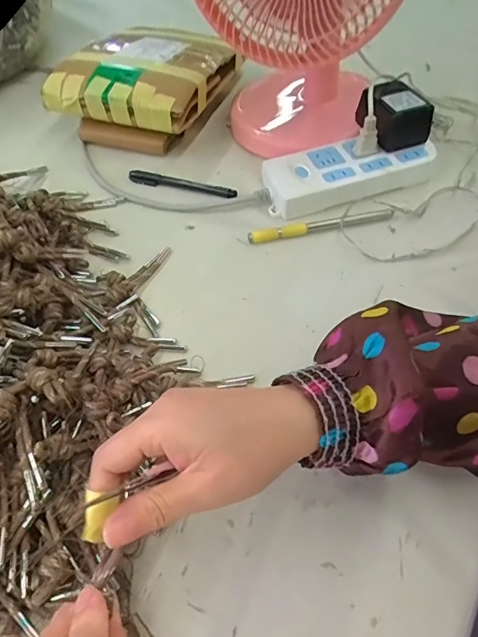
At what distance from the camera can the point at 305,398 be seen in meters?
0.243

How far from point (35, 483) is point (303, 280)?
28.1 cm

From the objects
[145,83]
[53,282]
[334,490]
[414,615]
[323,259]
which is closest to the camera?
[414,615]

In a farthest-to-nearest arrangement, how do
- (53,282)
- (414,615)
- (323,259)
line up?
(323,259) → (53,282) → (414,615)

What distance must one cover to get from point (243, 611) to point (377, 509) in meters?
0.106

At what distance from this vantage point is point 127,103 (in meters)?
0.524

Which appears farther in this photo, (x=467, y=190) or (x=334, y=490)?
(x=467, y=190)

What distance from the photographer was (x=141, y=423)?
0.231 m

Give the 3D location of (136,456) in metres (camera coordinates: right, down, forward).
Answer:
(-0.052, 0.070, 0.231)

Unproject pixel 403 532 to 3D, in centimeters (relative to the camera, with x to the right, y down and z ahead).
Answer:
(10.6, 13.8, 29.5)

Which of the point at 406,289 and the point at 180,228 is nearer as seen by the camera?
the point at 406,289

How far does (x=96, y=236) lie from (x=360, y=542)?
1.250ft

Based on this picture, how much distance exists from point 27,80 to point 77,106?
0.214 m

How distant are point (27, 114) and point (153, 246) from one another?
1.368ft

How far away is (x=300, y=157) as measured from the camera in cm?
50.5

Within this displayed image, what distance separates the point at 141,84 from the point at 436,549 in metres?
0.543

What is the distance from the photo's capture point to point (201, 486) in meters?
0.223

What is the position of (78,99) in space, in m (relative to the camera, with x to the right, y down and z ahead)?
(-0.193, -0.264, 0.548)

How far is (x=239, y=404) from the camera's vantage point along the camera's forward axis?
23.0 cm

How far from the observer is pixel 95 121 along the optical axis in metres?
0.567

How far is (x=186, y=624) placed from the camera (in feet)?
0.901

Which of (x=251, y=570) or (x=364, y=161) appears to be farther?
(x=364, y=161)

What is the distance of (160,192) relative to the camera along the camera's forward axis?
522 millimetres
